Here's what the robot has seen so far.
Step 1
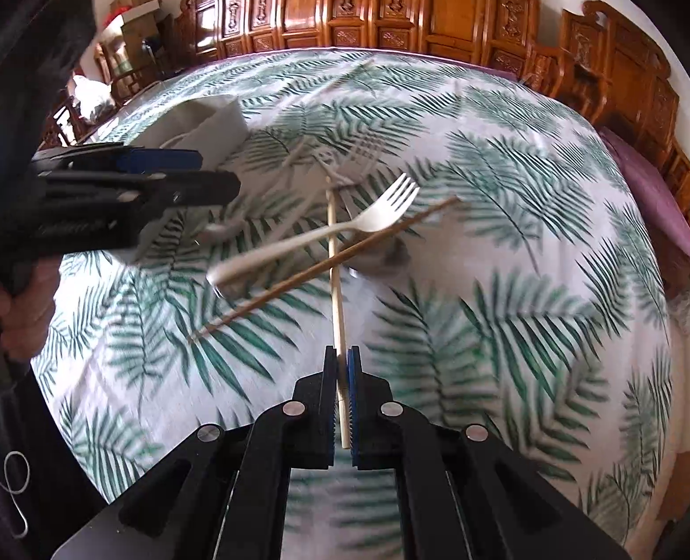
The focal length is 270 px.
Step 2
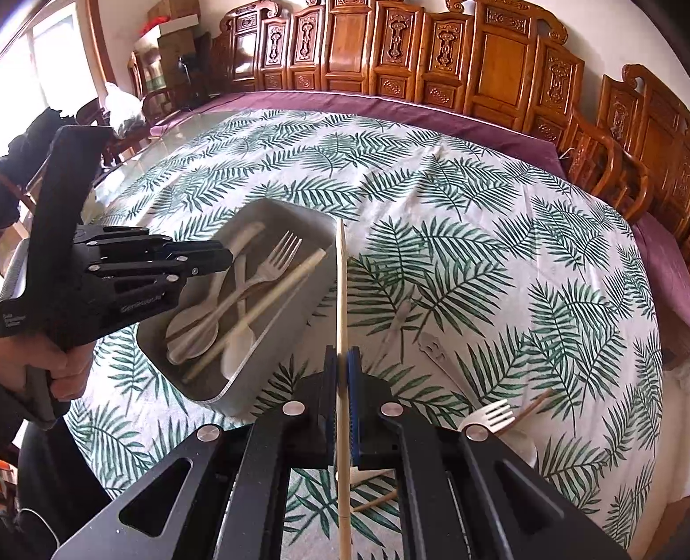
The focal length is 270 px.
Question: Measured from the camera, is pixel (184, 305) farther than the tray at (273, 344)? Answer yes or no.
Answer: Yes.

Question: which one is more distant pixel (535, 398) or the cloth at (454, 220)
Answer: The cloth at (454, 220).

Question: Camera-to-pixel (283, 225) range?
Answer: 304 millimeters.

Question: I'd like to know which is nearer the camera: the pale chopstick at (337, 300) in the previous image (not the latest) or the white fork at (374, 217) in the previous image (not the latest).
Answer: The pale chopstick.

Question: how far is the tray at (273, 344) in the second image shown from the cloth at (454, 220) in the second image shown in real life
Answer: 274 millimeters.

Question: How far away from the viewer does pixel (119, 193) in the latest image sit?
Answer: 469 millimeters.

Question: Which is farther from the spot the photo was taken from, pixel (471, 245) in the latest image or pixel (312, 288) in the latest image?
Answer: Pixel (471, 245) in the latest image.

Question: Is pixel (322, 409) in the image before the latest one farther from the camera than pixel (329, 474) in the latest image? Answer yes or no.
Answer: No.

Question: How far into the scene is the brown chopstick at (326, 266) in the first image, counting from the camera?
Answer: 165 millimeters.

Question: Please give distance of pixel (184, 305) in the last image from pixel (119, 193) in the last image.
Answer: 506 millimeters.

